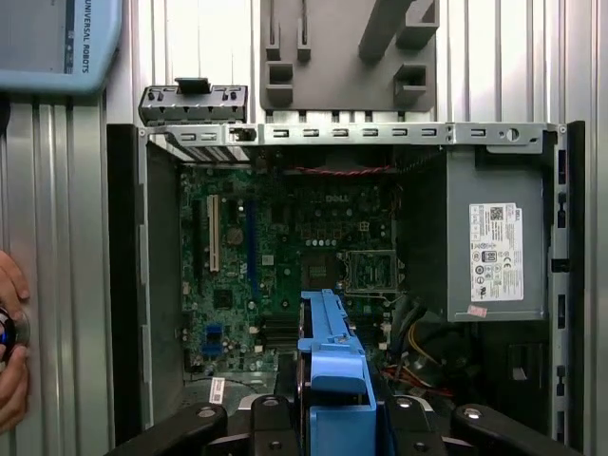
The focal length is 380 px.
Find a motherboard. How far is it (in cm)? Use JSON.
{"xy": [267, 237], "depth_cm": 43.2}
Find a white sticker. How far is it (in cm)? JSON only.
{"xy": [497, 239], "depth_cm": 29.6}
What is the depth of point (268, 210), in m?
0.432
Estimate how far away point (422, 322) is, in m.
0.447
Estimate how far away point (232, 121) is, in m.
0.320
